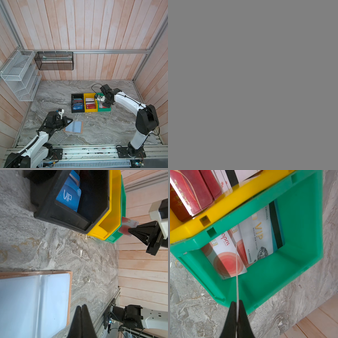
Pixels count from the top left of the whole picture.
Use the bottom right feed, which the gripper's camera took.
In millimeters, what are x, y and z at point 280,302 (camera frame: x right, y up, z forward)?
(79, -140, 313)

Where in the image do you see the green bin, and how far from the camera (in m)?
[296, 228], 0.159 m

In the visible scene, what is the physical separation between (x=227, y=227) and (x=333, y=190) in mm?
283

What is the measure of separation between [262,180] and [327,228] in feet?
0.88

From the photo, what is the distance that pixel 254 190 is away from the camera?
0.276ft

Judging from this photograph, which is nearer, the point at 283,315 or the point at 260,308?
the point at 260,308

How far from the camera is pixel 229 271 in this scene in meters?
0.17

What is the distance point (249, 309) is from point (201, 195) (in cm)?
15.5

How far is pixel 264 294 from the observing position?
0.459 feet

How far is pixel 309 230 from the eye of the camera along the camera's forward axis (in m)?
0.14

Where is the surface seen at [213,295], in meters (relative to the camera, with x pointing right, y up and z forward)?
(-0.065, -0.062, 0.142)

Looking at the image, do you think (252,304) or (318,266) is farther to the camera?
(318,266)

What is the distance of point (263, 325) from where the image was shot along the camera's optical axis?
312mm

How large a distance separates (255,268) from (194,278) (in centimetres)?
11.7

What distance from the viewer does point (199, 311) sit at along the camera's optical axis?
0.611ft

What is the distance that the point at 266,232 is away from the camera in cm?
16.9

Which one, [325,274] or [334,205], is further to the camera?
[325,274]

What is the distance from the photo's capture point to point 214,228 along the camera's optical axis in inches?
2.97
